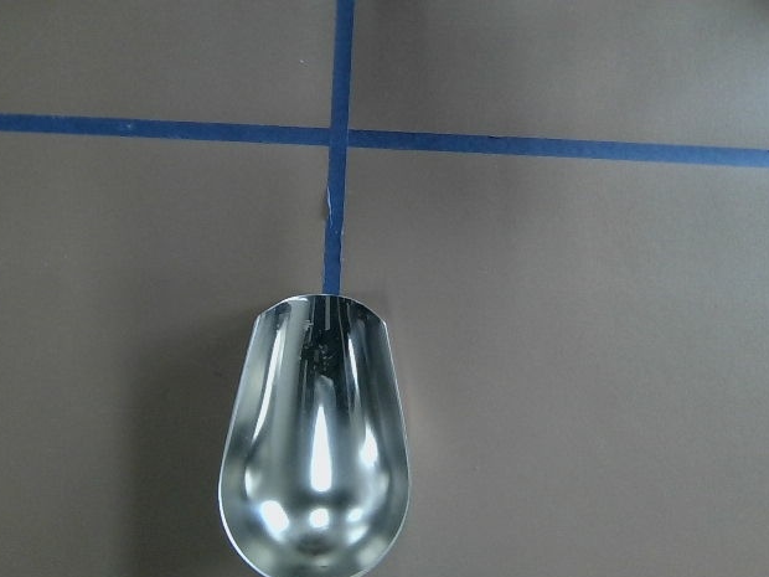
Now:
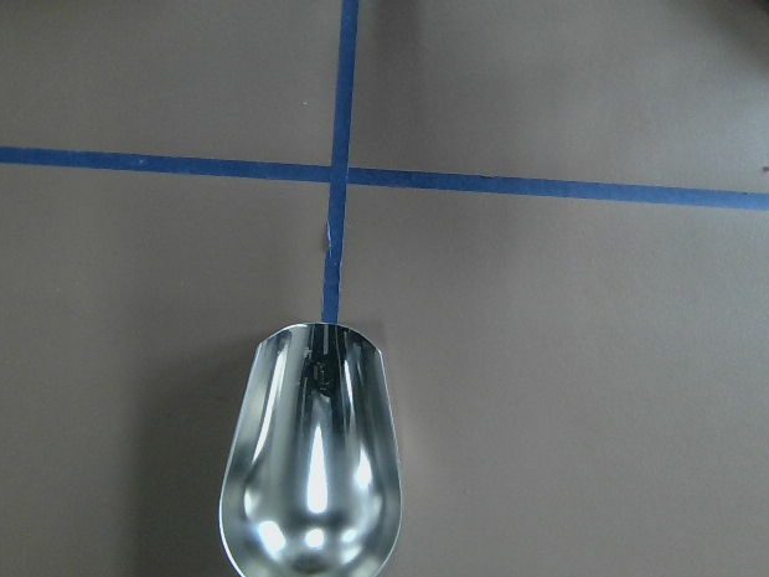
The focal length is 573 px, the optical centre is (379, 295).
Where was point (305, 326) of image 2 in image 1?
[306, 299]
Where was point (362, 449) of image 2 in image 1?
[368, 426]
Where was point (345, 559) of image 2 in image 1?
[351, 539]
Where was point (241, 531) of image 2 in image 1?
[241, 511]
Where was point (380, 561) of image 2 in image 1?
[387, 540]
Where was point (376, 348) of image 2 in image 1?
[380, 319]
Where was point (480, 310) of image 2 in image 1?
[490, 279]
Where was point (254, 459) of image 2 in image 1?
[255, 438]
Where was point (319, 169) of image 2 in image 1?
[318, 131]
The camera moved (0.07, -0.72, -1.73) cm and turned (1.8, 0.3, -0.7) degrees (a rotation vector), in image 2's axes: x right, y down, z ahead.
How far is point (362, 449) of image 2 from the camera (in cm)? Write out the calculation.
Same point in image 1: (368, 426)
Lens distortion: small
With the camera's turn undone = (368, 426) rotated by (-1.8, -0.3, 0.7) degrees = (363, 445)
Disparity in y = 445 − 449 = -4 px, too small to triangulate
Depth ≈ 32.6 cm
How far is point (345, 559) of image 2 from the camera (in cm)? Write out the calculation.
Same point in image 1: (351, 539)
Lens distortion: small
With the camera's turn undone = (351, 539) rotated by (-1.8, -0.3, 0.7) degrees = (344, 560)
Disparity in x = 344 − 345 = -1 px, too small to triangulate
Depth ≈ 31.5 cm
